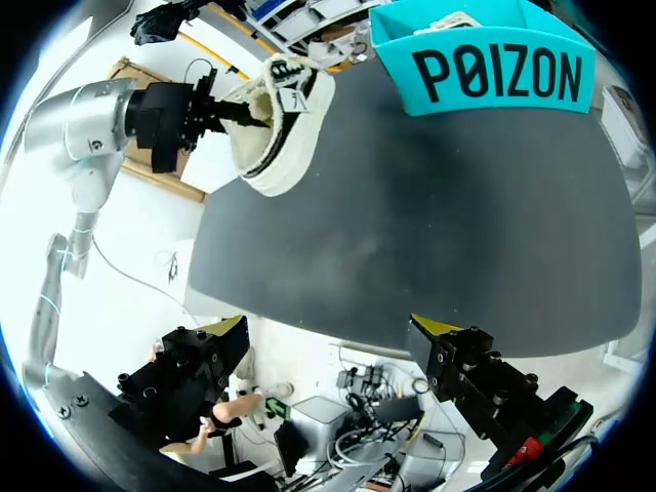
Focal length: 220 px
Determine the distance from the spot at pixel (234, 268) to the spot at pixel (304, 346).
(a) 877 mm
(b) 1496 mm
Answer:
a
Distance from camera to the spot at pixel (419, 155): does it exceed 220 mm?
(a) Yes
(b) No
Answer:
a
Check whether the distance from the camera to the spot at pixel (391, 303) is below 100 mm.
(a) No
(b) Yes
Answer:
a
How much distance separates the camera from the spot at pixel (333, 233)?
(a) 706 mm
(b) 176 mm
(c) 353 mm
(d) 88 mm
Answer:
c
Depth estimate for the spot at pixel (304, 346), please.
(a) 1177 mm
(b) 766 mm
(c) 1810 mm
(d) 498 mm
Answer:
a
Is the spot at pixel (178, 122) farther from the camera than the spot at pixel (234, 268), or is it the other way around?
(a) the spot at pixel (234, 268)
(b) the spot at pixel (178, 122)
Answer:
a
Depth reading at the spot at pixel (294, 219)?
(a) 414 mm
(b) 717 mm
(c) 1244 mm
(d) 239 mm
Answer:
a
